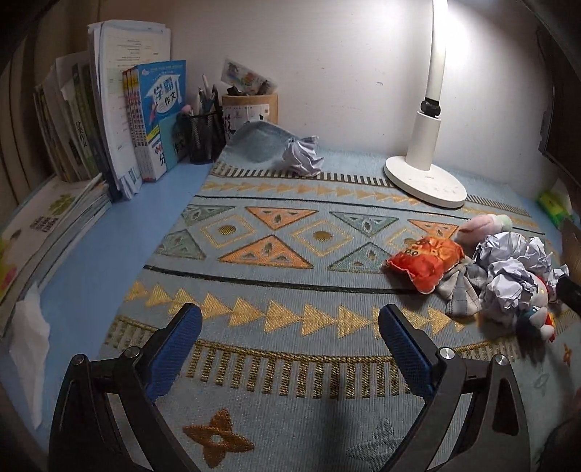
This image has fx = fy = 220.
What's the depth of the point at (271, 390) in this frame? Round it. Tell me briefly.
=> The estimated depth of the point at (271, 390) from the camera is 0.11 m.
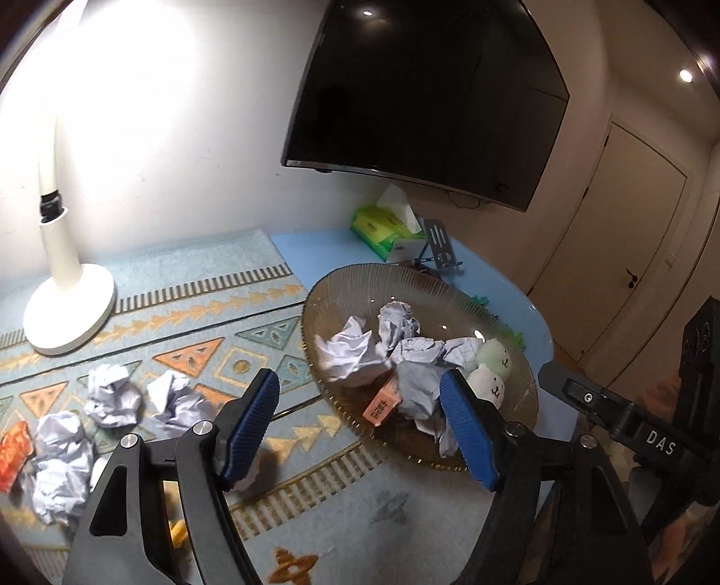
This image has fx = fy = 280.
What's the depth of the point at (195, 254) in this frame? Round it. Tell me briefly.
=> The estimated depth of the point at (195, 254) from the camera is 0.36 m.
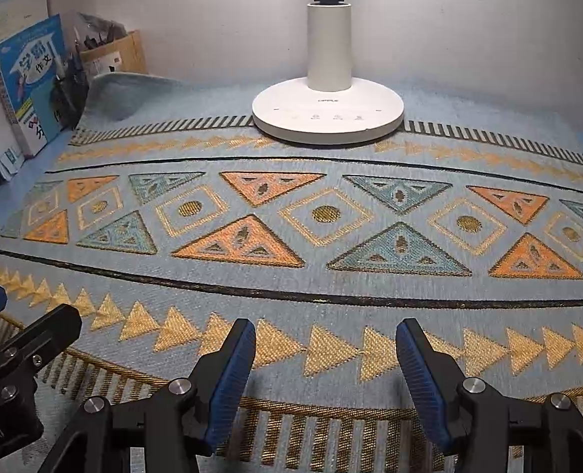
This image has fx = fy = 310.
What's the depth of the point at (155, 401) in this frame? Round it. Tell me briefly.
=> The estimated depth of the point at (155, 401) from the camera is 0.07 m.
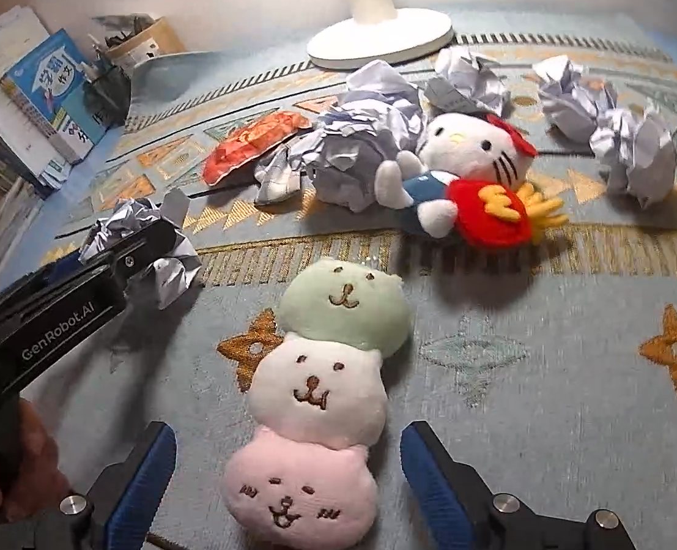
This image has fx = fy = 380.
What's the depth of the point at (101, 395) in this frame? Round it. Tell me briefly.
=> The estimated depth of the point at (101, 395) from the camera is 0.18 m.
